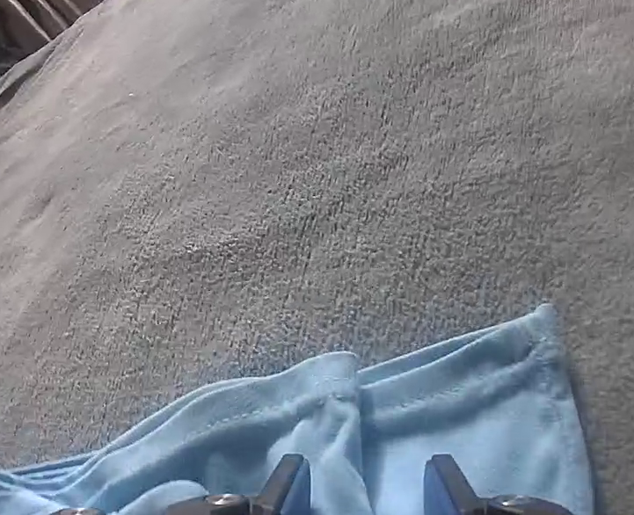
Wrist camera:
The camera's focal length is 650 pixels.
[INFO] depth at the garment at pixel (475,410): 167 mm
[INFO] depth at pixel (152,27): 602 mm
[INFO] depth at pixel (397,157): 263 mm
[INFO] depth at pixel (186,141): 384 mm
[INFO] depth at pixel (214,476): 174 mm
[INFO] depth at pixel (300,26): 403 mm
